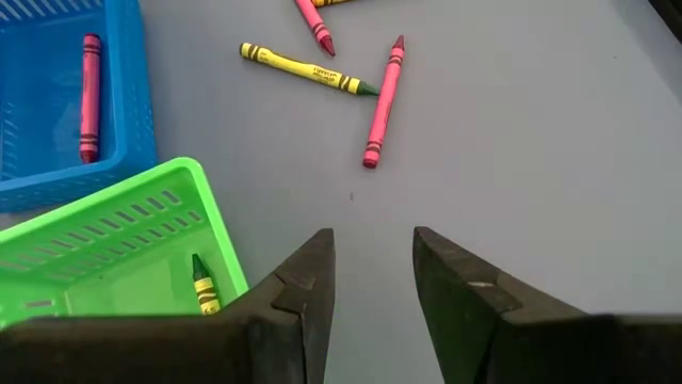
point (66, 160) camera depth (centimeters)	19.8
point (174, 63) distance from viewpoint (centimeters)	21.8
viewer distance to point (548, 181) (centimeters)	20.1
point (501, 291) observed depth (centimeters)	6.6
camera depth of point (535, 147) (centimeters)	20.7
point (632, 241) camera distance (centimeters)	19.2
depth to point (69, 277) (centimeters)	16.7
